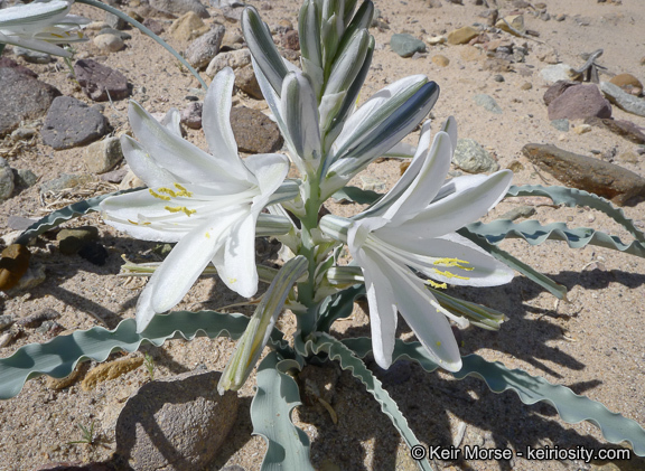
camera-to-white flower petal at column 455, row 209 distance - 26.4 cm
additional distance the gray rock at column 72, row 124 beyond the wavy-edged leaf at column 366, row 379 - 24.2 cm
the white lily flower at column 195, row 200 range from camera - 28.5 cm
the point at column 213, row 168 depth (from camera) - 27.1 cm
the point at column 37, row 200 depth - 47.9 cm
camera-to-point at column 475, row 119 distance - 63.8 cm
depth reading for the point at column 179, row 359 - 37.7 cm
